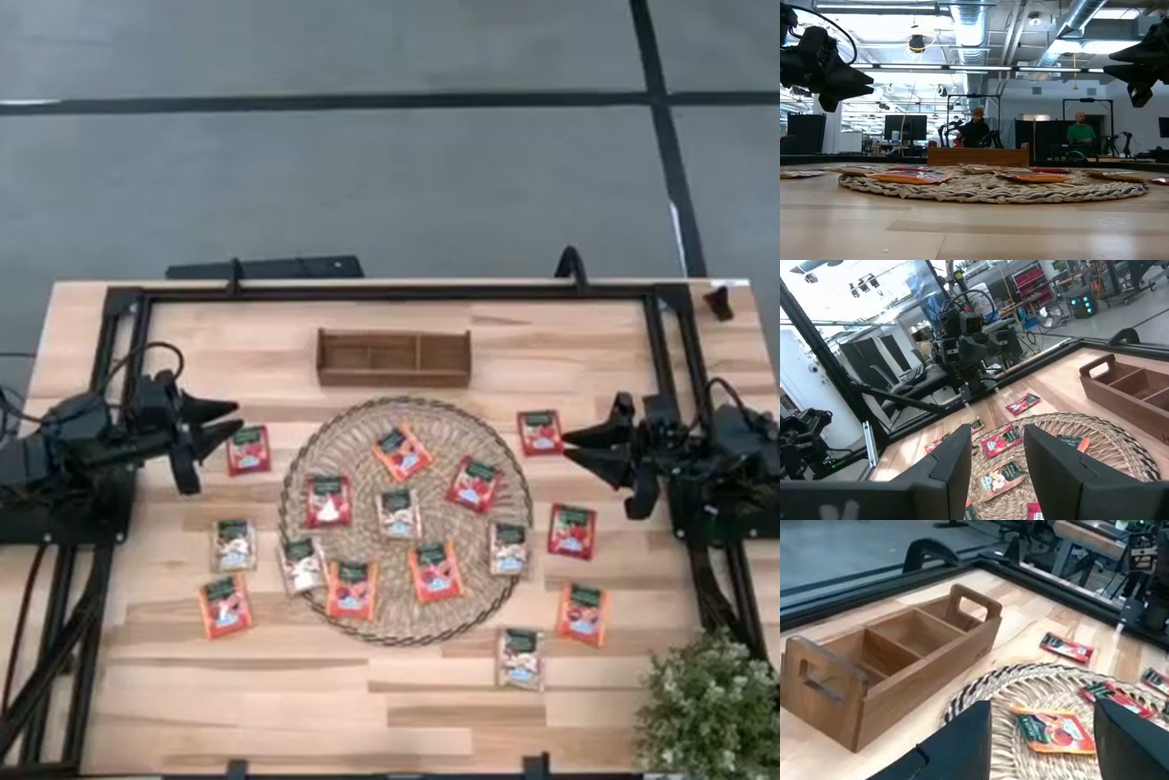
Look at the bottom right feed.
### Distance the end effector must still advance to draw level with the red sachet at x=1057, y=730?
0.225 m

### How far to the left or right of where the gripper is pointing is the red sachet at x=1057, y=730?
right by 0.034 m

### Figure out if the end effector must move up or down in its own image frame to point at the red sachet at x=1057, y=730.
down

